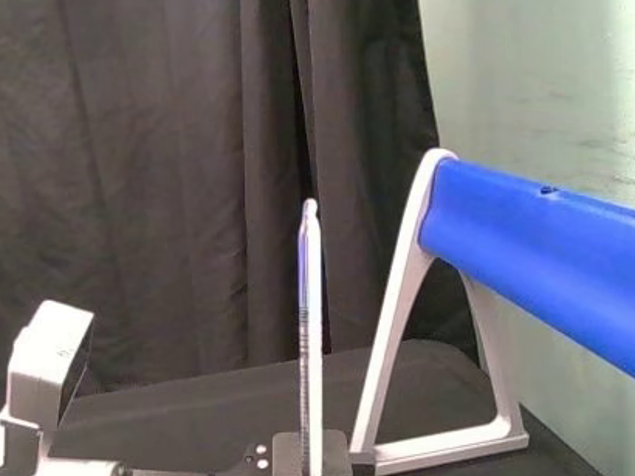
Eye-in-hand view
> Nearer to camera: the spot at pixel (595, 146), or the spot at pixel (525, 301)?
spot at pixel (525, 301)
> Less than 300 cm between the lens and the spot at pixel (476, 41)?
Yes
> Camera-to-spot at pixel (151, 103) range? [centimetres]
113.3
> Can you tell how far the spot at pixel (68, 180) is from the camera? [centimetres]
119.1
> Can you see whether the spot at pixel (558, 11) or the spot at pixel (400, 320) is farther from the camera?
spot at pixel (558, 11)
